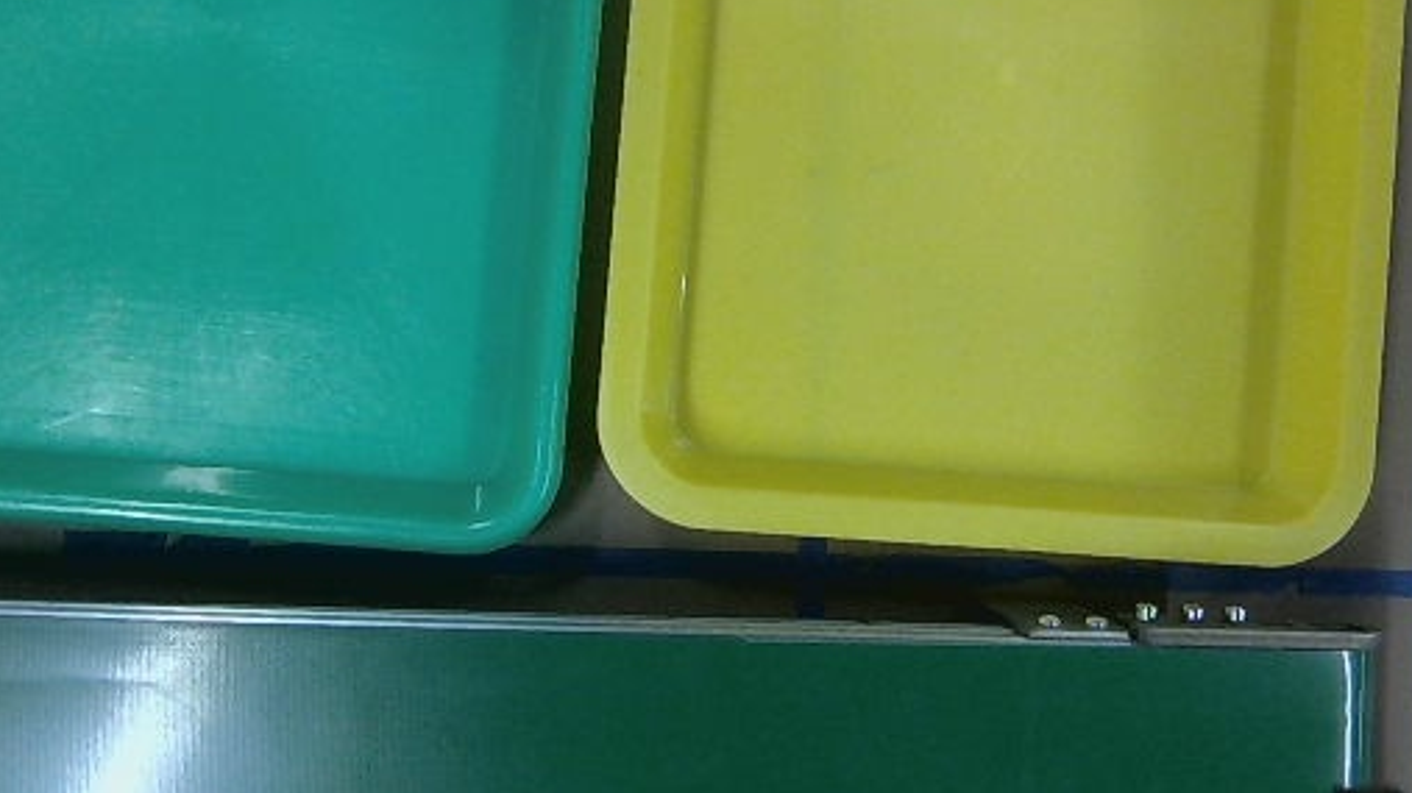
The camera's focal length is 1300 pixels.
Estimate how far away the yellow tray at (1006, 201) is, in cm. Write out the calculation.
True size ≈ 26.1 cm
Edge pixels: (629, 79), (1393, 131)
Size in pixels = sqrt((1393 - 629)^2 + (131 - 79)^2) = 766 px
Depth = focal length * true size / size in pixels = 1300 * 26.1 / 766 = 44.3 cm
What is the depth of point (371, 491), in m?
0.429
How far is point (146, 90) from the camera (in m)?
0.431
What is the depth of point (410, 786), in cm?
37.5
